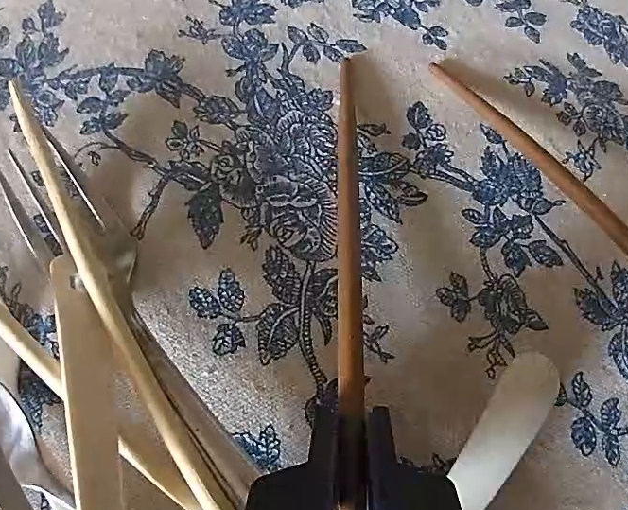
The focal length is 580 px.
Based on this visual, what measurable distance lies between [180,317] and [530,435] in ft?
0.31

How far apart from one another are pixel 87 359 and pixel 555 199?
134 millimetres

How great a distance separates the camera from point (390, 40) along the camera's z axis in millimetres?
190

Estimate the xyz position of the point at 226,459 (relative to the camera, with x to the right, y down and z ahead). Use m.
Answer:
(-0.019, 0.044, 0.120)

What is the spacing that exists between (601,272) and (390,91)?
8.6 centimetres

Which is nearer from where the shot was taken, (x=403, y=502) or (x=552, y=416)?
(x=403, y=502)

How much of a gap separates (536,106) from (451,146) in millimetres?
35

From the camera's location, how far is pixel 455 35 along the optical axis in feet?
0.62

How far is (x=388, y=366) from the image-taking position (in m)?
0.14

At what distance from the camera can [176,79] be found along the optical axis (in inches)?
7.23

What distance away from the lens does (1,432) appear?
12.0 centimetres

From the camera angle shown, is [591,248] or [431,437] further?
[591,248]

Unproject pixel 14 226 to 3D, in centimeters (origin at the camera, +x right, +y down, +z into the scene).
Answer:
(-9.2, -0.9, 16.3)

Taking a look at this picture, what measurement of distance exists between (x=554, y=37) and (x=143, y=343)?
0.569ft

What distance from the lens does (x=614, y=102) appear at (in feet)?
0.58

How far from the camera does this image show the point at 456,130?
172mm

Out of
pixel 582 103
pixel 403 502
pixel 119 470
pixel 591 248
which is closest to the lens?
pixel 403 502

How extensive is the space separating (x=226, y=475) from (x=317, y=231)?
0.230 ft

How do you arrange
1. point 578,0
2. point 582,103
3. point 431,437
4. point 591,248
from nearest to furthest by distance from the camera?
1. point 431,437
2. point 591,248
3. point 582,103
4. point 578,0

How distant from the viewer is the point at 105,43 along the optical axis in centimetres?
19.4

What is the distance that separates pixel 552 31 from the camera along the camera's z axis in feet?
0.63

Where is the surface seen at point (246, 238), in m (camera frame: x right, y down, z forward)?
(-0.018, -0.004, 0.158)
